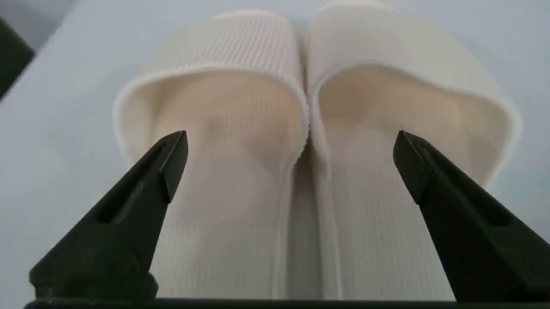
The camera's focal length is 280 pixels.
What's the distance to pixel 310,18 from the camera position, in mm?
223 mm
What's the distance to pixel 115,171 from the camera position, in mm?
203 mm
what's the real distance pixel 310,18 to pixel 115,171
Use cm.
18.9 cm
